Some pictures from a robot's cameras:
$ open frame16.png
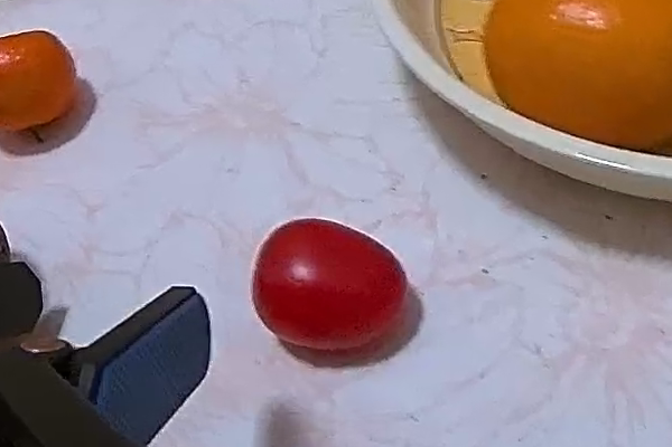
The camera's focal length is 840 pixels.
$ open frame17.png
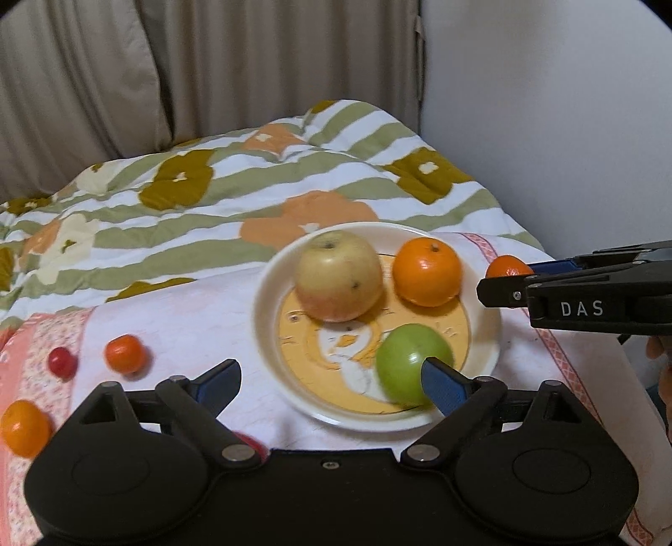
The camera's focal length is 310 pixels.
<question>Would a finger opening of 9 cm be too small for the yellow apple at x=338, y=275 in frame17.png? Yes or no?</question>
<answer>No.</answer>
